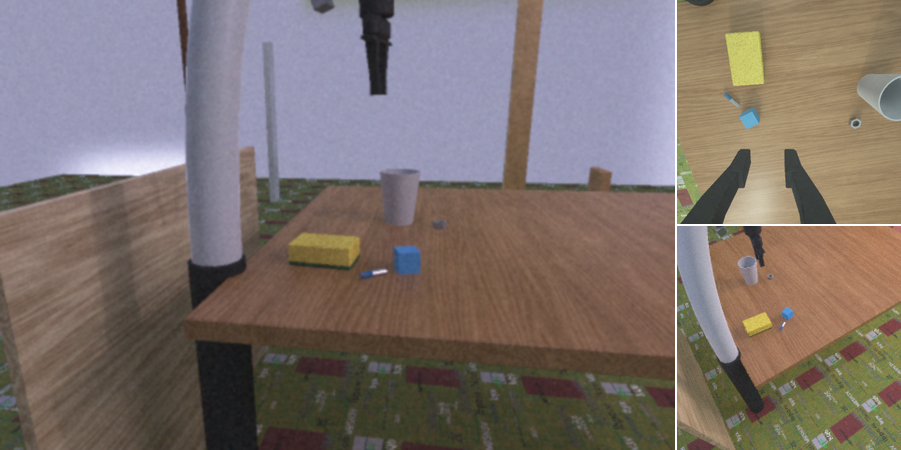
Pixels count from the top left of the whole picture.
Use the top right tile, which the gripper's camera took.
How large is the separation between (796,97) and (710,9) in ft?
0.869

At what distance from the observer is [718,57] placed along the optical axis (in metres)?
0.363

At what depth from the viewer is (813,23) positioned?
35.8cm

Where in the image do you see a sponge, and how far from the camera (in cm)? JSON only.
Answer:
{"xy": [745, 58], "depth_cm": 33.5}

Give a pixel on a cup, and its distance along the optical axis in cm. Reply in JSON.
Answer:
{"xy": [895, 95], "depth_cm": 37.6}

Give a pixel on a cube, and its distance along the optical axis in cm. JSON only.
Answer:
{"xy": [750, 117], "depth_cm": 38.3}

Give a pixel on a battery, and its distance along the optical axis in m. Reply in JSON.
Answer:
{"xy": [731, 99], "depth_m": 0.388}

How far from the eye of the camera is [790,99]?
41.2 cm

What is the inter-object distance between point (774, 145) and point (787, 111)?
0.341 ft

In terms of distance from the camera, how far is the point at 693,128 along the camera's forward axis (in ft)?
1.365

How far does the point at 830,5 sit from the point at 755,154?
1.312 feet

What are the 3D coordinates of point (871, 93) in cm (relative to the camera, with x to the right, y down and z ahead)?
(16.1, -3.7, 33.8)

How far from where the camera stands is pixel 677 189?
121.7 cm

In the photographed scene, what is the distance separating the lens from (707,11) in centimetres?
33.1

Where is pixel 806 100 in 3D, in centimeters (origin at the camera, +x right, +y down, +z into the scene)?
(4.1, -2.9, 41.6)

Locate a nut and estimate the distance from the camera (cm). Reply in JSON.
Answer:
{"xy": [856, 124], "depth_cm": 44.3}

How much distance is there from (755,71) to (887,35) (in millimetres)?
299

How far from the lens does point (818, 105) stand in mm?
423

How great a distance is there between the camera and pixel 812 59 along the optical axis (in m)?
0.383
